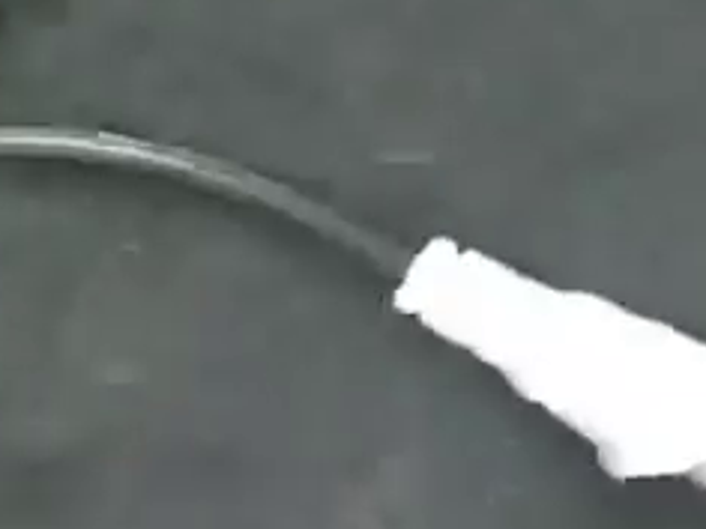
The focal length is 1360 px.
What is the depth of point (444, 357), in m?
0.17
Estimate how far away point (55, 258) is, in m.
0.15
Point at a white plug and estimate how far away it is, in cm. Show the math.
Location: (659, 396)
Opposite edges: (587, 438), (631, 314)
Apparent span = √((631 − 587)² + (438 − 314)²) = 132 px
Physical span ≈ 1.6 cm
Depth = focal length × physical span ÷ apparent span = 1360 × 1.6 ÷ 132 = 16.5 cm
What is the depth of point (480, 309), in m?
0.16
